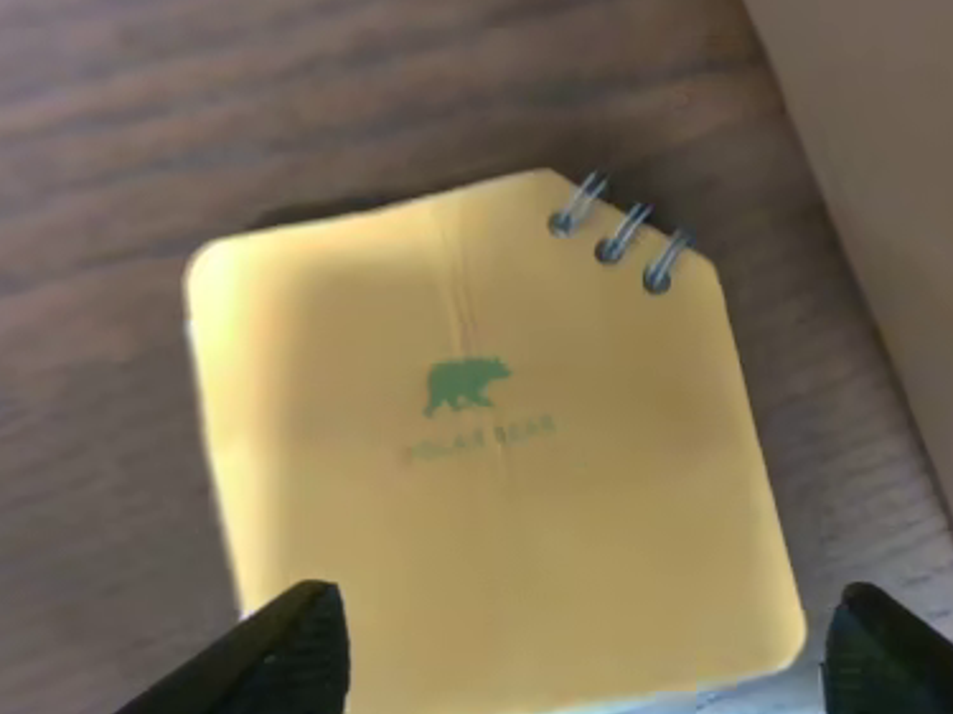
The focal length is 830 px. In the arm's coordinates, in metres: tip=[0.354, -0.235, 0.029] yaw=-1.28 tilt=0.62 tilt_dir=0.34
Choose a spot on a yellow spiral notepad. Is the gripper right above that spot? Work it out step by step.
Yellow spiral notepad: pixel (499, 451)
Going straight down, the gripper lands at: (578, 597)
Offset right in the image: about -0.013 m
Offset up in the image: about 0.020 m
Image right, in the arm's axes = (cos(yaw), sin(yaw)) = (cos(-1.28), sin(-1.28)) = (0.287, -0.958)
Image up, in the arm's axes = (-sin(yaw), cos(yaw)) = (0.958, 0.287)
Move = offset right * image right + offset up * image up = -0.013 * (0.287, -0.958) + 0.020 * (0.958, 0.287) = (0.015, 0.018) m
Target = tip + move = (0.354, -0.235) + (0.015, 0.018) = (0.369, -0.217) m
Distance to move = sqrt(0.015^2 + 0.018^2) = 0.023 m
Lined up (within 0.02 m)? 0.023 >= 0.02, so no
